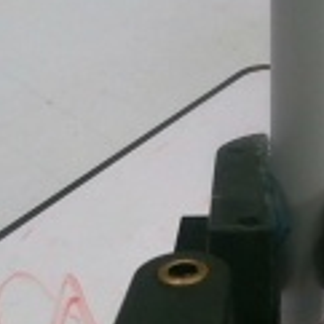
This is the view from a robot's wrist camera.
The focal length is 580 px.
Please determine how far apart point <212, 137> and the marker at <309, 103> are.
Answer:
About 6.8 inches
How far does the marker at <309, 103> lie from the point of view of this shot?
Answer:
About 3.4 inches
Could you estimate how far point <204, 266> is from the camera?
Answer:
About 3.0 inches
